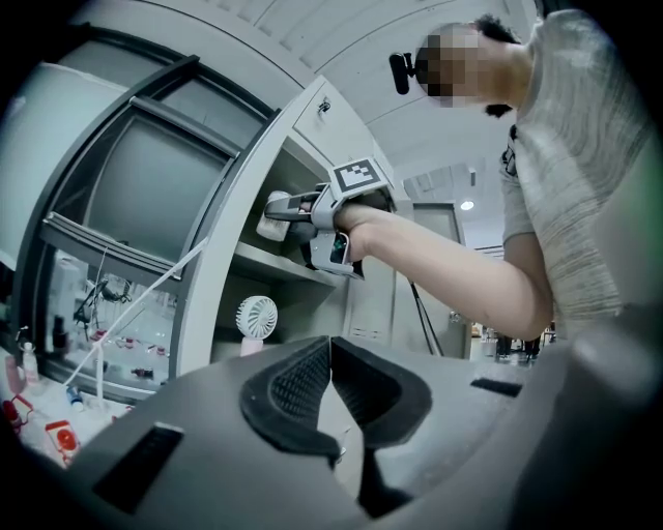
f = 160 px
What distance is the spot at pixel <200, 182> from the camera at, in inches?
26.7 inches.
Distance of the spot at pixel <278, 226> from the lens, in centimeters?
26.1 centimeters.
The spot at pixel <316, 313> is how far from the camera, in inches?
16.3 inches.
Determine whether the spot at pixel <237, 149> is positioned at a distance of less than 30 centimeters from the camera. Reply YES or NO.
NO.
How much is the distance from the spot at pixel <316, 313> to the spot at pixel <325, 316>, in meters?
0.035 meters.
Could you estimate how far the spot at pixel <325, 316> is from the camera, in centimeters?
38.9 centimeters.
